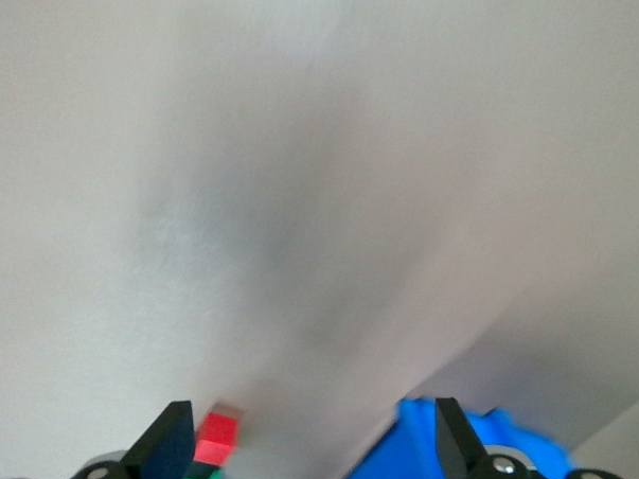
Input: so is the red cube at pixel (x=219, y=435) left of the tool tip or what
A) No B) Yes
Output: B) Yes
